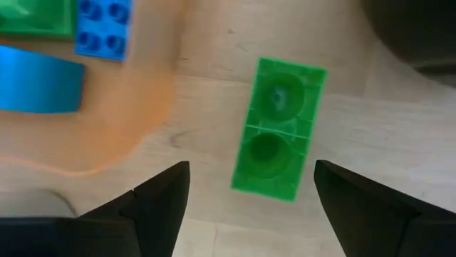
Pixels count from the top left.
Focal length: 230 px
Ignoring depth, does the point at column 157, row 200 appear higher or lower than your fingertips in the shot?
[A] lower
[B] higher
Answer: [A] lower
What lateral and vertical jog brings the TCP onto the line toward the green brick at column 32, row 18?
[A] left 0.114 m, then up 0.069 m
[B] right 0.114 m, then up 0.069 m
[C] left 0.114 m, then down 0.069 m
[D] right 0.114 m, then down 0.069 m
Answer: [A] left 0.114 m, then up 0.069 m
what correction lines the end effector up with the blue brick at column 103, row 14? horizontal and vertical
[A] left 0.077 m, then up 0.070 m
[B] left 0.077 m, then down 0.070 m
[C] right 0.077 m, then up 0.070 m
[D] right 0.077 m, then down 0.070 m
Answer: [A] left 0.077 m, then up 0.070 m
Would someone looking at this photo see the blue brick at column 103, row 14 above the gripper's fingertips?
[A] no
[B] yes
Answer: [B] yes
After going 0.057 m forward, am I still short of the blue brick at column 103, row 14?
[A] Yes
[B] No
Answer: [B] No
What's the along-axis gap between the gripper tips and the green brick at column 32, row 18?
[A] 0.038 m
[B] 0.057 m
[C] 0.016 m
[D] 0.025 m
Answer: [A] 0.038 m
